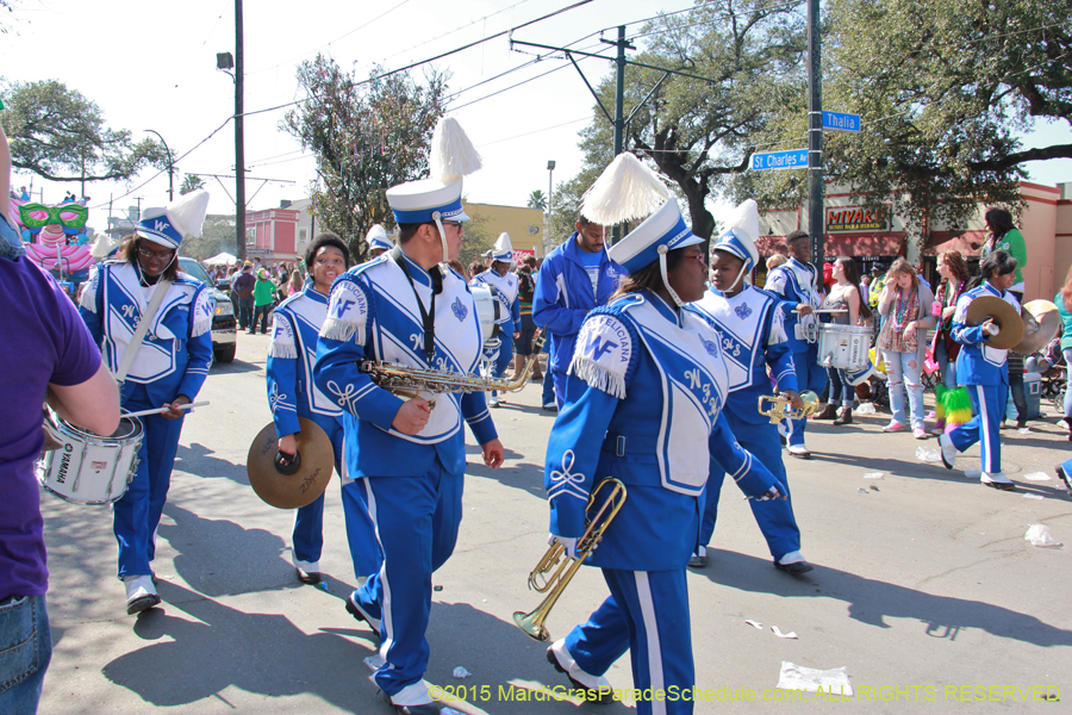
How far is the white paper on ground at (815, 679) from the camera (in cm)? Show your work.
Opposite edges: (779, 674), (850, 683)
True size ≈ 32.8 cm
Size in pixels = √((850 - 779)² + (683 - 674)²) = 72 px
Focal length ≈ 760 px
Depth = focal length × true size / size in pixels = 760 × 32.8 / 72 = 346.2 cm
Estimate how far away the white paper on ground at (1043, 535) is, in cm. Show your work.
Opposite edges: (1024, 537), (1061, 543)
True size ≈ 26.7 cm
Size in pixels = √((1061 - 1024)² + (543 - 537)²) = 37 px
Depth = focal length × true size / size in pixels = 760 × 26.7 / 37 = 548.4 cm
